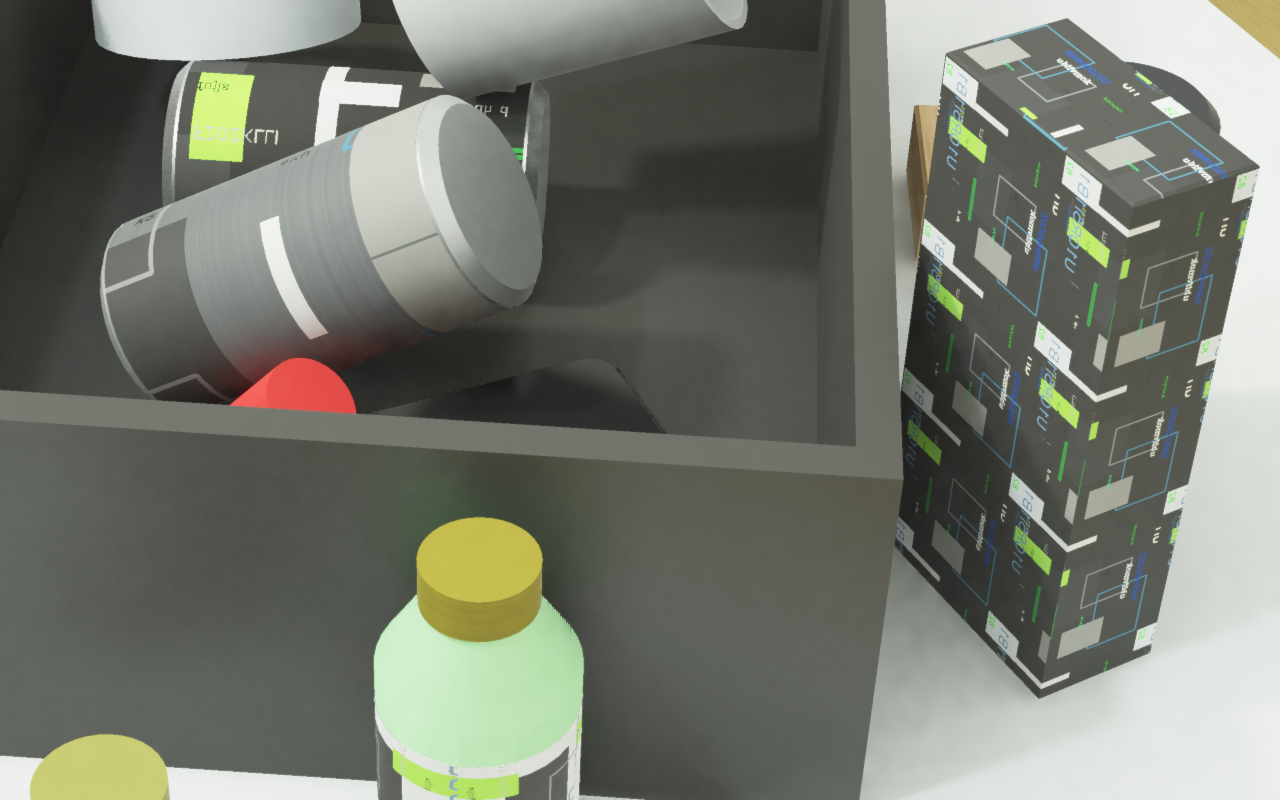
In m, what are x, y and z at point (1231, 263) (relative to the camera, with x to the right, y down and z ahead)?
(0.153, -0.035, 0.691)

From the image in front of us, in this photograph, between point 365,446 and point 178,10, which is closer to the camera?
point 365,446

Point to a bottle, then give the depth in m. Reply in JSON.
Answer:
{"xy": [478, 676], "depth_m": 0.638}

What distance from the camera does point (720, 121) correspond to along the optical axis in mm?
987

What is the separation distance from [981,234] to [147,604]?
0.241m

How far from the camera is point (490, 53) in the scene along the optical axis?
32.78 inches

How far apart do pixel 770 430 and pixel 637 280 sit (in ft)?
0.290

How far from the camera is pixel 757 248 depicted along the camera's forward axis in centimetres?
92.6

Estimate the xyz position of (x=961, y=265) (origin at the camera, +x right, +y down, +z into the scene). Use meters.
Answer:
(0.088, -0.037, 0.733)

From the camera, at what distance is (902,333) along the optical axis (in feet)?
2.941

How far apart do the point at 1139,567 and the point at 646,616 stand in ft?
0.504

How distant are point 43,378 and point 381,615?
0.704 ft

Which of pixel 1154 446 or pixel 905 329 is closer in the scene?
pixel 1154 446

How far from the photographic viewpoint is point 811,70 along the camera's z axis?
3.338ft

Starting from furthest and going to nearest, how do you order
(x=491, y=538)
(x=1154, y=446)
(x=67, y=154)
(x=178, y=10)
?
(x=67, y=154), (x=178, y=10), (x=1154, y=446), (x=491, y=538)

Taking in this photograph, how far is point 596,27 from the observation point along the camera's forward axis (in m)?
0.821

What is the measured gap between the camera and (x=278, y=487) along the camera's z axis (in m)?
0.664

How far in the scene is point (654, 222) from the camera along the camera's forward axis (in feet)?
3.068
